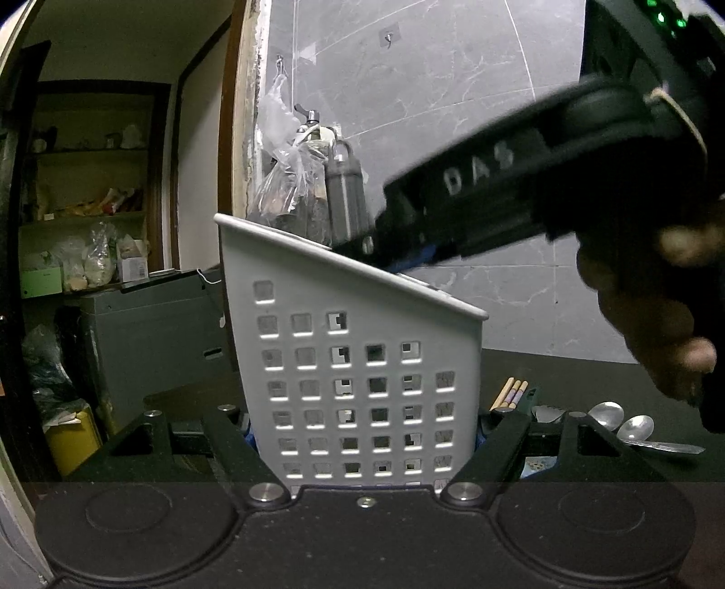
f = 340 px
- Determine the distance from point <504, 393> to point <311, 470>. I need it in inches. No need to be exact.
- approximately 12 inches
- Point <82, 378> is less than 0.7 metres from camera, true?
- no
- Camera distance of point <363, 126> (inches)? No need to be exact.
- approximately 26 inches
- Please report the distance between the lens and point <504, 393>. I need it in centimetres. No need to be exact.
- approximately 35 centimetres
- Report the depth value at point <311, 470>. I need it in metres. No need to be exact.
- approximately 0.10 metres
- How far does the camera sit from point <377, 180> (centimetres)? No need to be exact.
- approximately 66 centimetres
